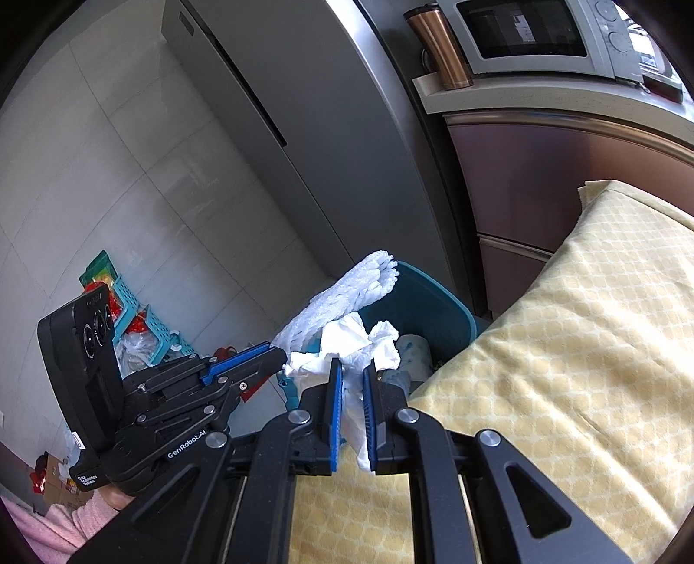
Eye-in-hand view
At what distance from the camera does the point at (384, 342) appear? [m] I'd say 0.139m.
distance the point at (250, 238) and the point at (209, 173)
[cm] I get 40.0cm.
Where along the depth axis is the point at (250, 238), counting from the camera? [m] Depth: 1.258m.
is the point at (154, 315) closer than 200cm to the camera yes
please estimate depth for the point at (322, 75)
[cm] It's roughly 41.7cm from the lens.
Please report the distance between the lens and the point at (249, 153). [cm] 98.3cm.
